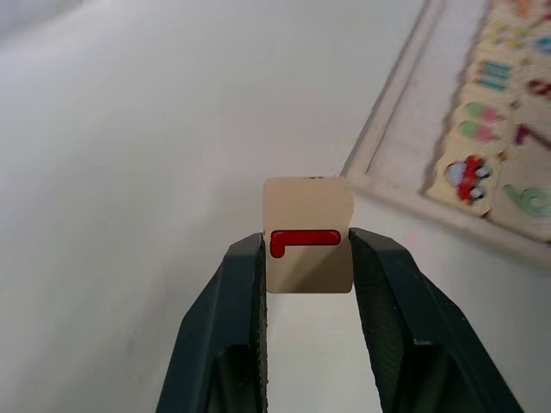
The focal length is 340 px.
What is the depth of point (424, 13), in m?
0.221
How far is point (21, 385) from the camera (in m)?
0.133
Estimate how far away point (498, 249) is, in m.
0.150
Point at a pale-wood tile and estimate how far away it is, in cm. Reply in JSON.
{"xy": [307, 235], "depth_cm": 9.9}
